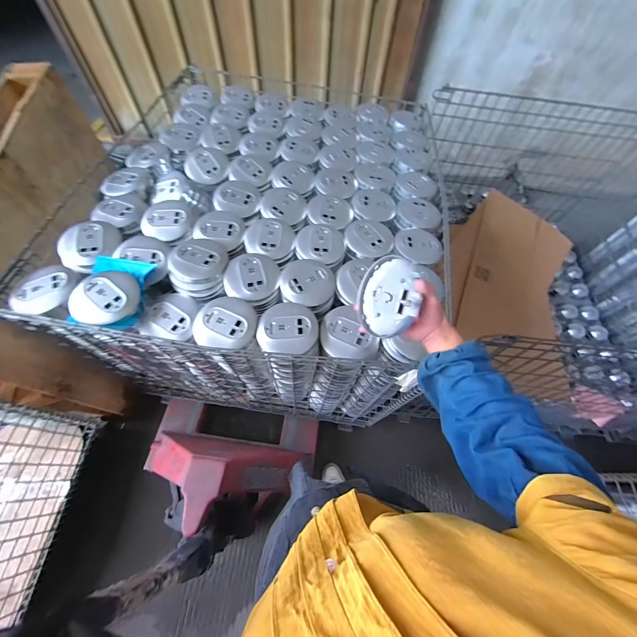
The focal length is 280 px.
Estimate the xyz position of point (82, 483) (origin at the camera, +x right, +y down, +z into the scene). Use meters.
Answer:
(-0.923, 0.646, 1.088)

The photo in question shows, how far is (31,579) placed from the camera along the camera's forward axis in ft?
2.979

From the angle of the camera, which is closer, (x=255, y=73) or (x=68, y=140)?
(x=68, y=140)

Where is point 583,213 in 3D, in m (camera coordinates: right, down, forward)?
(1.471, -0.585, 1.548)

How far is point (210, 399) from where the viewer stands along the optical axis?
1.223 meters

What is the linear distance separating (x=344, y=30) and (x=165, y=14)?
0.954m

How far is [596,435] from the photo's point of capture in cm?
132.3

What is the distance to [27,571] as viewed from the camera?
2.951 ft

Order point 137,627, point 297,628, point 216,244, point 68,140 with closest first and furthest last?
point 297,628 < point 216,244 < point 137,627 < point 68,140

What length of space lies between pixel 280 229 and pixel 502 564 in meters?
0.747

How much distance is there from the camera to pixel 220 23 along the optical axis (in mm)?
1510

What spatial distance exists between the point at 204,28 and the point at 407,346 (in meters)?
2.056

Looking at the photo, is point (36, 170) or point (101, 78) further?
point (101, 78)

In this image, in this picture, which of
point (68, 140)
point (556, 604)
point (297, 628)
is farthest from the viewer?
point (68, 140)

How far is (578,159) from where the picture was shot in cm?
142.7

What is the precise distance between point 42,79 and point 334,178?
4.050ft

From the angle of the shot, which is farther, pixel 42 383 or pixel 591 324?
pixel 591 324

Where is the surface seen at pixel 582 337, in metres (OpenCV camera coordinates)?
(1.221, 0.089, 1.289)

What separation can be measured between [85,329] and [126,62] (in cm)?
201.4

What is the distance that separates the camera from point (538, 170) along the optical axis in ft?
5.551

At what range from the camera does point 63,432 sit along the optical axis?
1.020 metres

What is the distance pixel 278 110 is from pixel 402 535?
4.403ft

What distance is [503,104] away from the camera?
1206mm
